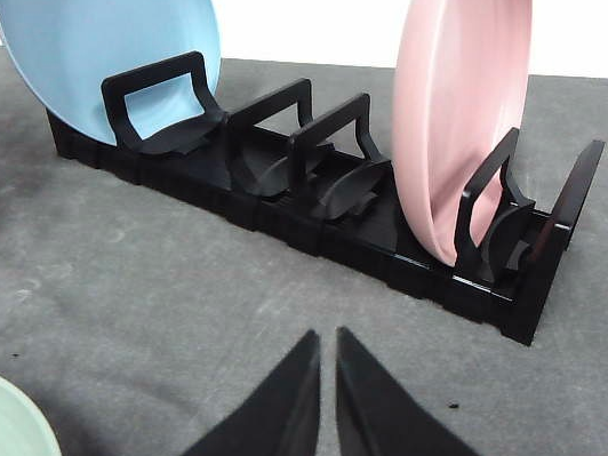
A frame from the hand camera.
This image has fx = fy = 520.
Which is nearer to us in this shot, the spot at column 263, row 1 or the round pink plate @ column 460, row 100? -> the round pink plate @ column 460, row 100
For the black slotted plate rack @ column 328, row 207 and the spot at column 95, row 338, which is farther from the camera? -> the black slotted plate rack @ column 328, row 207
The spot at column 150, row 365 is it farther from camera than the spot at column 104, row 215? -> nope
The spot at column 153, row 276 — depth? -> 12.8 inches
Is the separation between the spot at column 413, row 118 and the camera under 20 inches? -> yep
